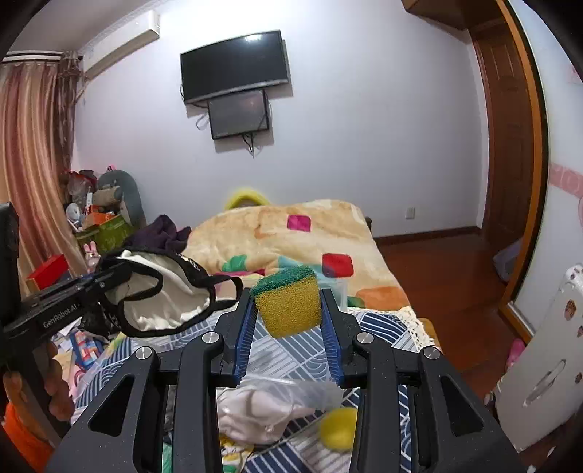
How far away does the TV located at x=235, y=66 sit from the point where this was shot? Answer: 1.122 metres.
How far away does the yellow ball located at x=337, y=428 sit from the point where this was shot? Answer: 0.148 metres.
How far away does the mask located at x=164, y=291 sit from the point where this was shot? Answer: 0.194 metres.
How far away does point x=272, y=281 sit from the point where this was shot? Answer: 0.107 metres.
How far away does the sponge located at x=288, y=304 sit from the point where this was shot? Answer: 0.107 metres.
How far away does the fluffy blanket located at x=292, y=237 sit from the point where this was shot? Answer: 0.720 metres.
